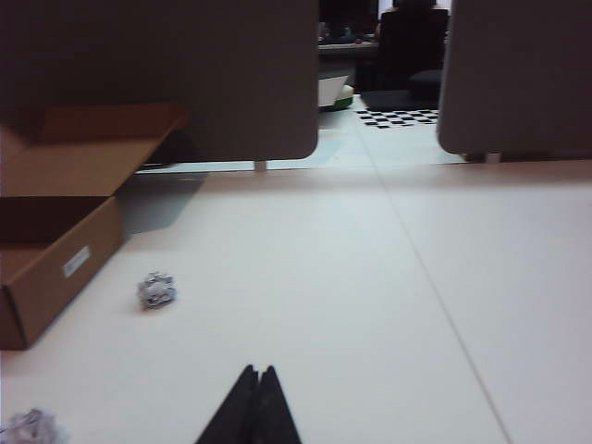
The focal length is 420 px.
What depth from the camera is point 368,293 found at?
406mm

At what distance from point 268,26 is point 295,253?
0.367m

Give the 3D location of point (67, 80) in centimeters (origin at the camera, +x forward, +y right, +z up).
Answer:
(66.1, -36.5, 21.9)

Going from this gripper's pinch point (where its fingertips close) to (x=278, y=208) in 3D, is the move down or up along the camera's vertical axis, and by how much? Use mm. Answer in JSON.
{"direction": "up", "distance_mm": 54}

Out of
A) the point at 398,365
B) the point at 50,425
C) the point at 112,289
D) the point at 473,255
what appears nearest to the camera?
the point at 50,425

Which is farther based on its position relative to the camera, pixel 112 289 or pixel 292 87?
pixel 292 87

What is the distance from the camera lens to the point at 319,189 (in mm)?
654

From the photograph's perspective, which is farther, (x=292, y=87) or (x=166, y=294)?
(x=292, y=87)

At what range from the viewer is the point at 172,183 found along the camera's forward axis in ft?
2.258

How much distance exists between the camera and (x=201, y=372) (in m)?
0.321

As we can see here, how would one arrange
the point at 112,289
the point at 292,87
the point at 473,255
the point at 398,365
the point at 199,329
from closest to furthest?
the point at 398,365
the point at 199,329
the point at 112,289
the point at 473,255
the point at 292,87

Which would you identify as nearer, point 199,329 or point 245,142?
point 199,329

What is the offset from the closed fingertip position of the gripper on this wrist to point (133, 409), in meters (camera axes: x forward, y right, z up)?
(0.196, -0.107, -0.093)

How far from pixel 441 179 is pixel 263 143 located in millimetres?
301

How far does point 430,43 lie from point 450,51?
6.954 ft

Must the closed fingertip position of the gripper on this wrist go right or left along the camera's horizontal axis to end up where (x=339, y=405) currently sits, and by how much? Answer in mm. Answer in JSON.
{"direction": "right", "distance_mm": 36}

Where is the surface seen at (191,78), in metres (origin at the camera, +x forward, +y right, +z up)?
(0.665, -0.174, 0.225)

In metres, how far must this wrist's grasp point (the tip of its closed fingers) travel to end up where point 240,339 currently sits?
0.267

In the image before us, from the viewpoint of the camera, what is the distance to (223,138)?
71.3 cm

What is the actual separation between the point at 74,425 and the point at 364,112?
1.023 m

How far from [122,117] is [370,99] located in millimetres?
826

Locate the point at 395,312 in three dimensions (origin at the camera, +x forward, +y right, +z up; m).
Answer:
(0.381, 0.085, -0.083)

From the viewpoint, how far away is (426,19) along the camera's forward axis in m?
2.522

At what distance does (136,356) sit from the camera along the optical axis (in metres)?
0.338

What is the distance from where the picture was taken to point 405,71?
2.763 metres

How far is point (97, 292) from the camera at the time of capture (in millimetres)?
419

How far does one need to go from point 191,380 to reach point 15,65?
1.987 ft
